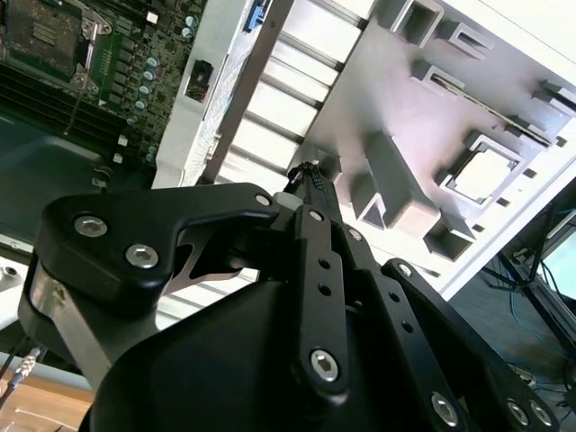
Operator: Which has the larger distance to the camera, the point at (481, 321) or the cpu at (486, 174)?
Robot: The point at (481, 321).
